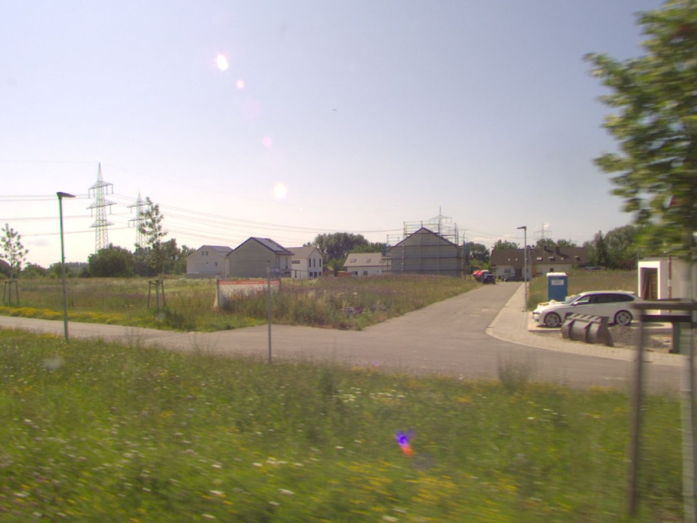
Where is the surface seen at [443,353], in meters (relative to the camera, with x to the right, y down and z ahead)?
(2.89, 2.73, 17.09)

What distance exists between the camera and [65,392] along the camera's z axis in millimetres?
7712

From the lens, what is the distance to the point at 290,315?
26376mm

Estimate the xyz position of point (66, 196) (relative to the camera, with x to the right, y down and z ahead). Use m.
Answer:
(-9.69, -2.13, 18.91)

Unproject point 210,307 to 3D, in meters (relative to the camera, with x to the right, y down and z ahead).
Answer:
(-7.24, 2.32, 28.77)

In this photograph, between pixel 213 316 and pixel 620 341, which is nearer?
pixel 620 341

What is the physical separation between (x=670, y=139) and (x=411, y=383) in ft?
25.5

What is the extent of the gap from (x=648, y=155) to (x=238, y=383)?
22.2 feet

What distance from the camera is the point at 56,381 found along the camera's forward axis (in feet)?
30.0

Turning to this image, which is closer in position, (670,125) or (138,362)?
(670,125)

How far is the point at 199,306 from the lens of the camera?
29.6 metres

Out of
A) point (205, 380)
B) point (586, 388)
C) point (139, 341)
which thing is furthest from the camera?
point (139, 341)

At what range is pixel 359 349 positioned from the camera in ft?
59.6

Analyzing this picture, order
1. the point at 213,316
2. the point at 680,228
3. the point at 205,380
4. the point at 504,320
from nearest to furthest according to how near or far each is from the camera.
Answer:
the point at 680,228
the point at 205,380
the point at 213,316
the point at 504,320

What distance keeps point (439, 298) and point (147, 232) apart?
25.8m

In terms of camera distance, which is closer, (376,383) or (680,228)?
(680,228)

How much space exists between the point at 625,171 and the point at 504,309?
1335 inches

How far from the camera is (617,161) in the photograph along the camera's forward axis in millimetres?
4856

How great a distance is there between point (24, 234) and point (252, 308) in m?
18.3

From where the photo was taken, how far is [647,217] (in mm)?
4417

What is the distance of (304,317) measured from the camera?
1031 inches

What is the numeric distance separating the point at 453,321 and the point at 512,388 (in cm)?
1782

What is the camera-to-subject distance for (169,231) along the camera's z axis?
90.8 ft
